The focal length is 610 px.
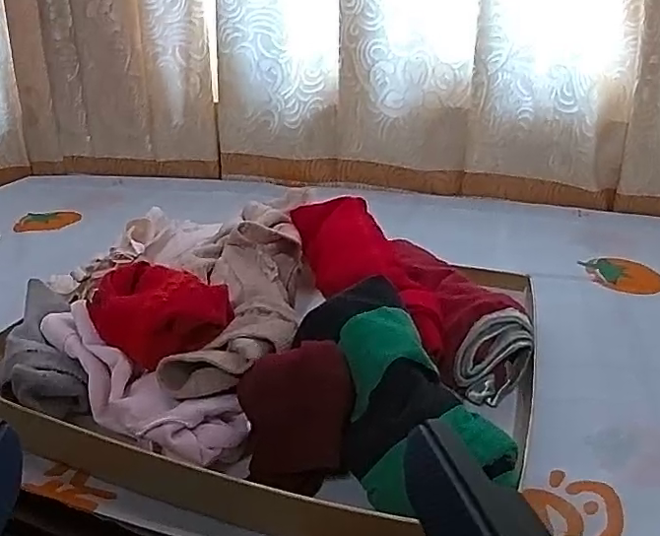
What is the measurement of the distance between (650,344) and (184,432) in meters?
0.32

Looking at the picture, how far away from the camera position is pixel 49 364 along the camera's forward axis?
0.29m

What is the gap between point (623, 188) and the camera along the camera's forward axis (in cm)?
64.3

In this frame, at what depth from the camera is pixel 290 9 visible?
0.66 m

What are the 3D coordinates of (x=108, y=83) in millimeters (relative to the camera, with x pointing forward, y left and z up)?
(768, 298, 257)

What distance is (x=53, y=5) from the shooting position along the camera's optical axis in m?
0.72

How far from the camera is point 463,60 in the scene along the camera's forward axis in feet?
2.01

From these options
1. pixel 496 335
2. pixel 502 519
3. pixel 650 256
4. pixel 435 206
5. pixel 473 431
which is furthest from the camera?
pixel 435 206

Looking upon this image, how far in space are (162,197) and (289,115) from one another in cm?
18.6

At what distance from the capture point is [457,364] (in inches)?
12.60

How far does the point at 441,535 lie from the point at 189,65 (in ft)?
2.40

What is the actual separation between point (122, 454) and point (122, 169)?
0.65m

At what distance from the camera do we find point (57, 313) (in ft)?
1.03

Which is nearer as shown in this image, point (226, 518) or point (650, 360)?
point (226, 518)

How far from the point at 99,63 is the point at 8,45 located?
17.4 centimetres

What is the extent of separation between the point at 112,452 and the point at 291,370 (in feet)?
0.29

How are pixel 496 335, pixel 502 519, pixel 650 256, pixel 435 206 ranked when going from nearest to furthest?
pixel 502 519 < pixel 496 335 < pixel 650 256 < pixel 435 206

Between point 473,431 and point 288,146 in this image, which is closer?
point 473,431

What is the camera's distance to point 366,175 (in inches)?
28.80

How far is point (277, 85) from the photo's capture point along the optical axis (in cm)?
71.1

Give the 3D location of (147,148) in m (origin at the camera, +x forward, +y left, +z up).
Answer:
(0.801, 0.250, 0.167)

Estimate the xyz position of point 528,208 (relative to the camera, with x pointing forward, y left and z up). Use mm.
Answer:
(673, -231, 67)

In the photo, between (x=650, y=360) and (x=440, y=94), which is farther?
(x=440, y=94)
